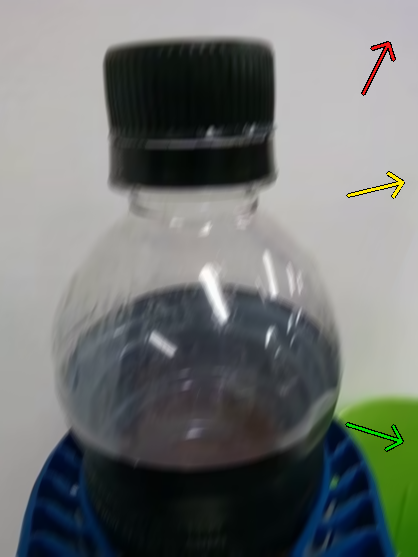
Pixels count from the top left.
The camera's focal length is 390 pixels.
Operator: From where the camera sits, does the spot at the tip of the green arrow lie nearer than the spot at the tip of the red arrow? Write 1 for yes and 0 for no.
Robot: 0
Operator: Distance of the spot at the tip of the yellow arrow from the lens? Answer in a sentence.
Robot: The distance between the camera and the spot at the tip of the yellow arrow comes out to 0.307 m.
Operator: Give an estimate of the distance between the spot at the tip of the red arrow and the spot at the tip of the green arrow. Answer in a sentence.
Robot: The estimated distance from the spot at the tip of the green arrow to the spot at the tip of the red arrow is 0.326 m.
